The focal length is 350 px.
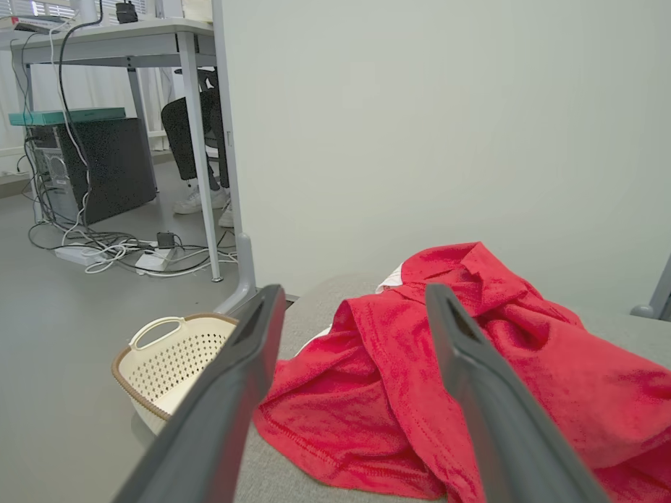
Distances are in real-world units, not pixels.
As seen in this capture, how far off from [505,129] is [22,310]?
1.737 m

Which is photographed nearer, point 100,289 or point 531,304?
point 531,304

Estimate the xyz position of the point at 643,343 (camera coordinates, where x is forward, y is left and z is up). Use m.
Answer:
(0.334, -0.320, -0.095)

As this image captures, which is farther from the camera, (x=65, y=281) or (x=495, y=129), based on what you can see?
(x=65, y=281)

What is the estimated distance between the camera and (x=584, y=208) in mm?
652

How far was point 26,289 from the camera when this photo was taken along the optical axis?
5.018ft

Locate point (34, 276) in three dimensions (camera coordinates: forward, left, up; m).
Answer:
(1.627, 1.324, -0.112)

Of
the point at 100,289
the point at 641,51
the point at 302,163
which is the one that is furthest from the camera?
the point at 100,289

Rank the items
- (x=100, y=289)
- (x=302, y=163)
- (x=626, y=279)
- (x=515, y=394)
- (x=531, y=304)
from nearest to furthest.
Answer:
1. (x=515, y=394)
2. (x=531, y=304)
3. (x=626, y=279)
4. (x=302, y=163)
5. (x=100, y=289)

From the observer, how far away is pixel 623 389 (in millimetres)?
171

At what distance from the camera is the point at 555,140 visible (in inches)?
25.07

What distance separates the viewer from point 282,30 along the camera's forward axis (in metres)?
0.788

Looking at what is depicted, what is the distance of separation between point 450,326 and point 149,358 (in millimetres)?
777

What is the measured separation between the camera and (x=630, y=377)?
0.569ft

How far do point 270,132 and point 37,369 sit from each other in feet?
3.352

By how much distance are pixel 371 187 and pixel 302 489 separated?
685mm

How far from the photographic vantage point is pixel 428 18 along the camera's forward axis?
2.162 feet

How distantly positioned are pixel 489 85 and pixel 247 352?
28.77 inches

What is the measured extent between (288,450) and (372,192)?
66.1 cm

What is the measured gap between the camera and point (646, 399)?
0.169m

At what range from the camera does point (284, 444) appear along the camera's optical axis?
24.2 cm

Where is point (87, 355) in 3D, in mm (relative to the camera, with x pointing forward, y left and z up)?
(1161, 786, -333)

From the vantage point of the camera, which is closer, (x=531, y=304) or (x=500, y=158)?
(x=531, y=304)
